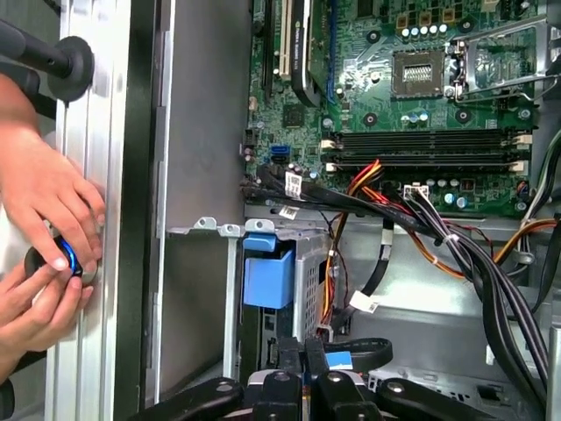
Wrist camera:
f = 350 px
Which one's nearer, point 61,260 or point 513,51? point 513,51
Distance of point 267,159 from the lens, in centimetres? 33.4
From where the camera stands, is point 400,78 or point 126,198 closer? point 126,198
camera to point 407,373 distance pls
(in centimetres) 30.9
